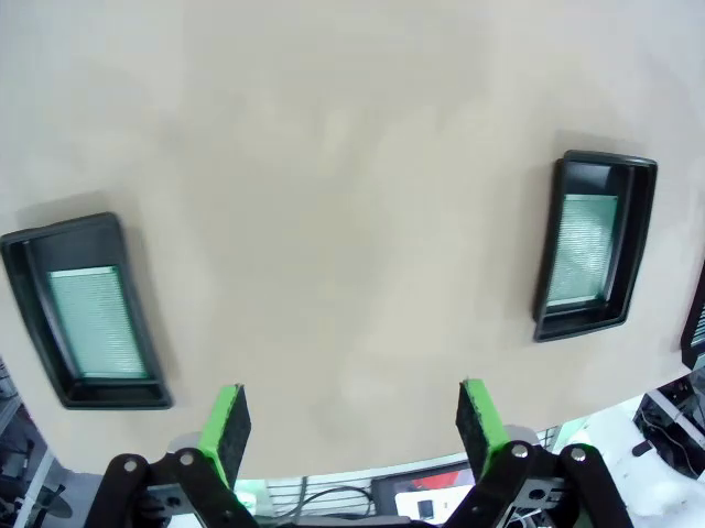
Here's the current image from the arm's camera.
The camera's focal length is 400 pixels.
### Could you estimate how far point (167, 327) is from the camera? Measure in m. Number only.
0.337

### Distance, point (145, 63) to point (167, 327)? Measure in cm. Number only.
23.1

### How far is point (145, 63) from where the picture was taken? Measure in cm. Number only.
24.9

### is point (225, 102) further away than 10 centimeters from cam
Yes.

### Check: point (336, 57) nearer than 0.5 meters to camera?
Yes.

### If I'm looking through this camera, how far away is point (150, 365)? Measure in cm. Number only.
31.5

